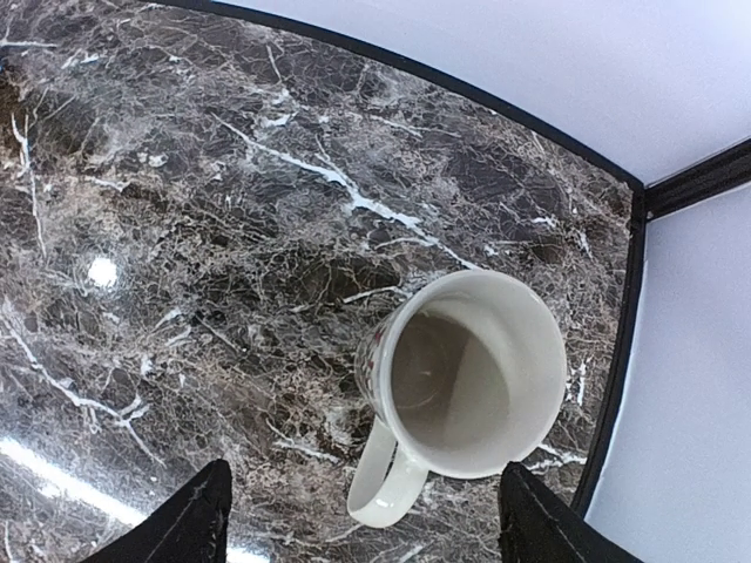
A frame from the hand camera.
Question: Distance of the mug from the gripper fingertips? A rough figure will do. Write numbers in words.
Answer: Two hundred two millimetres

